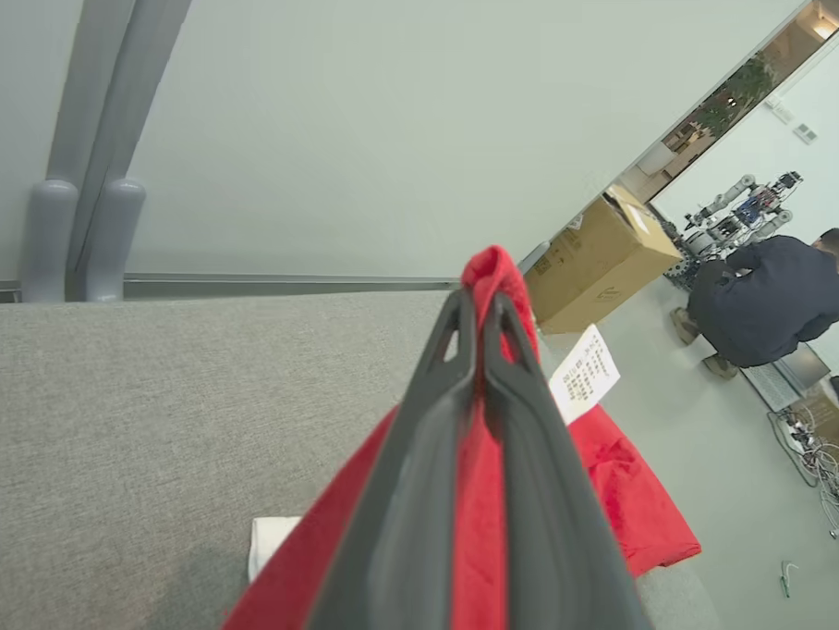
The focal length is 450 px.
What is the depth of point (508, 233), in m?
1.00
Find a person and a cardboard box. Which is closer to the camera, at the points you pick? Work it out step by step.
Person: at (765, 301), depth ≈ 197.8 cm
Cardboard box: at (601, 260), depth ≈ 117.0 cm
Compare the depths: 117.0 < 197.8
Closer to the camera: cardboard box
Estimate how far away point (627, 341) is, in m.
1.99
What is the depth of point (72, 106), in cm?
38.2
